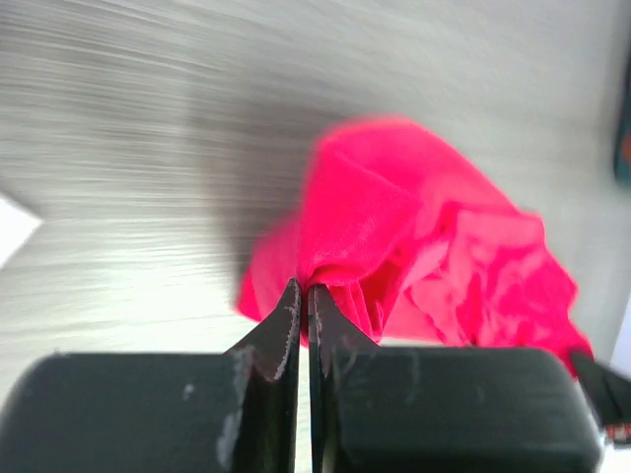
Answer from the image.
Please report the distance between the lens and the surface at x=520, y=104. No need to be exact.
~424 mm
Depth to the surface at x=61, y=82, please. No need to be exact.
~244 mm
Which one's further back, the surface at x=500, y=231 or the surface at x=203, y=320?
The surface at x=500, y=231
